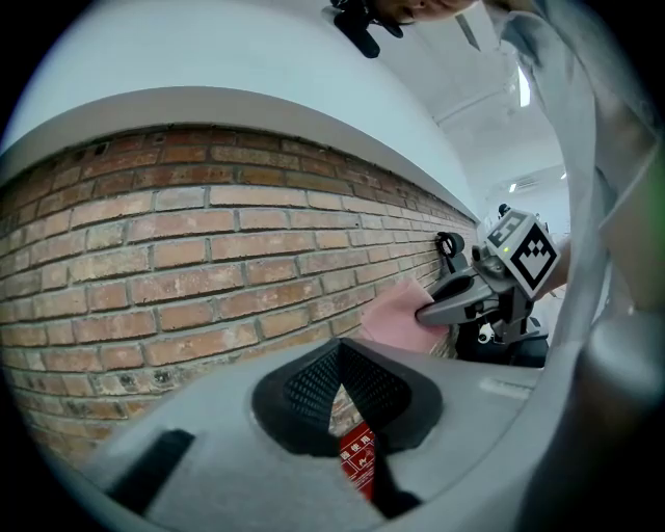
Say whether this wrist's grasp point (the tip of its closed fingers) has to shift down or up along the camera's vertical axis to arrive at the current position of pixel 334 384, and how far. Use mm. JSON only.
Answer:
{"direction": "down", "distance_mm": 32}

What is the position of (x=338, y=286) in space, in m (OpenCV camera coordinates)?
(0.006, 0.061, 0.428)

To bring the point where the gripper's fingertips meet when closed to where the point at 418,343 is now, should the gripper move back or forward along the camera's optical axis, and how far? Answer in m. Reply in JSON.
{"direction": "forward", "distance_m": 0.085}

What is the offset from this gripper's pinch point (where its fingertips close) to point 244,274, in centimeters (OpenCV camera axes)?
(-19.6, -3.1, 18.7)

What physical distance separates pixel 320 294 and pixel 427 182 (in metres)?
0.822

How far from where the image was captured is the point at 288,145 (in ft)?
1.263

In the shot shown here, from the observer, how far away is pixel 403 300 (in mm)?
194

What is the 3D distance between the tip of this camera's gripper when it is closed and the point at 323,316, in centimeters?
29.3

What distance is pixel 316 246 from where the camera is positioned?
407mm

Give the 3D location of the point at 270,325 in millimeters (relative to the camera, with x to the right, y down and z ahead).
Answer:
(-142, 134, 312)

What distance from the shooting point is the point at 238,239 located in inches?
11.67

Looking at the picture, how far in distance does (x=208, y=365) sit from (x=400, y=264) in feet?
2.235

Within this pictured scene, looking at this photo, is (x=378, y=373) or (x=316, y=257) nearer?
(x=378, y=373)

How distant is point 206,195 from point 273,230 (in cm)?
16.9

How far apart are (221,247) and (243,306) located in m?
0.127

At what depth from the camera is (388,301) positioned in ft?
0.651

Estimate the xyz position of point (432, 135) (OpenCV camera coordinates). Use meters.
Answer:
(0.848, -1.132, 1.011)

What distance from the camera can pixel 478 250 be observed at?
168 millimetres

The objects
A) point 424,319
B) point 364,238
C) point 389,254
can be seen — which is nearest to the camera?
point 424,319

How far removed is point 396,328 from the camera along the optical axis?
201 mm

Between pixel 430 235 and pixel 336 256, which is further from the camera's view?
pixel 430 235

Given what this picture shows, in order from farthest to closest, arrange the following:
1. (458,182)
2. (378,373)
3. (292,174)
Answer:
(458,182) > (292,174) > (378,373)

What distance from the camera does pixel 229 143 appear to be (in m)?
0.288

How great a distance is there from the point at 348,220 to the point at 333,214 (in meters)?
0.059

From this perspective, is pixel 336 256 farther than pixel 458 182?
No

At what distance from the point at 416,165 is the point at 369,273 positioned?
509 mm

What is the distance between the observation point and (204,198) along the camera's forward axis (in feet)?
0.847
